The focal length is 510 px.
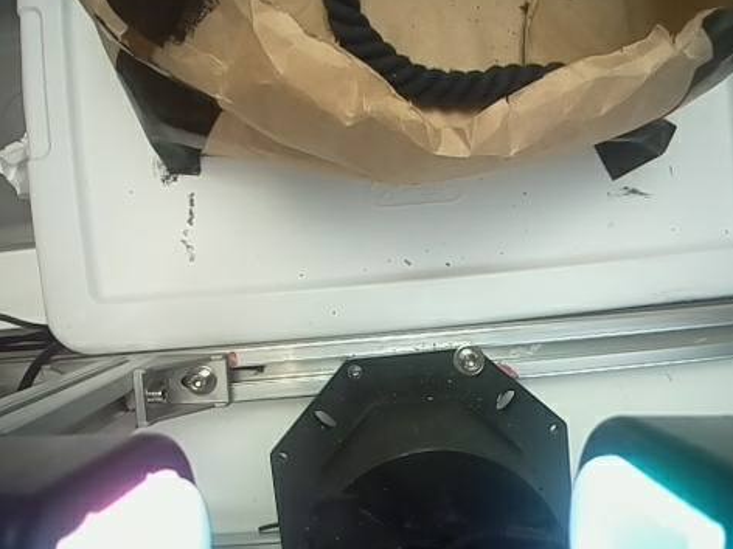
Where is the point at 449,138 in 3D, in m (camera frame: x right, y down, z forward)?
(0.024, -0.039, 0.149)

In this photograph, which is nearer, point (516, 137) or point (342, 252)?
point (516, 137)

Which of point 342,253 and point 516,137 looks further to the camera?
point 342,253

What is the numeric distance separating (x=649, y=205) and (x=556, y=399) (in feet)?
0.406

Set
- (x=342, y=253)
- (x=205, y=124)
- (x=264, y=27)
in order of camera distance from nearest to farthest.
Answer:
1. (x=264, y=27)
2. (x=205, y=124)
3. (x=342, y=253)

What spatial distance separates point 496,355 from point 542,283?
49mm

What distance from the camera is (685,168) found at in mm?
289

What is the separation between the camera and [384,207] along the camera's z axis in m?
0.287

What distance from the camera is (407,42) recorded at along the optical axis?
0.949 feet

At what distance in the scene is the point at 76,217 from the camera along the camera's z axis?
0.285 meters

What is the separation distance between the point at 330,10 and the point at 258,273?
148 mm

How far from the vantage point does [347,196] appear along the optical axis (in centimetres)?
28.7

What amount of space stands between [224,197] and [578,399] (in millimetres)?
230

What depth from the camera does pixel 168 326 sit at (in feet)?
0.938

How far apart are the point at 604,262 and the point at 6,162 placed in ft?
1.175

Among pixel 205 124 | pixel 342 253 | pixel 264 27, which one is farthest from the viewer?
pixel 342 253

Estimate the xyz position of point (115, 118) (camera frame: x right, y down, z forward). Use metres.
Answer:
(-0.141, -0.088, 0.284)

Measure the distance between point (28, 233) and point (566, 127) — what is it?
0.987 ft

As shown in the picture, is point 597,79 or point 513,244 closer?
point 597,79

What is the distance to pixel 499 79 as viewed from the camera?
0.881 feet

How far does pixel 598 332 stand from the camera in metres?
0.286

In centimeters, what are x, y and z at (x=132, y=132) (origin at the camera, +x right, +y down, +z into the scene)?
(-13.1, -8.0, 28.5)

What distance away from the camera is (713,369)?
0.950ft
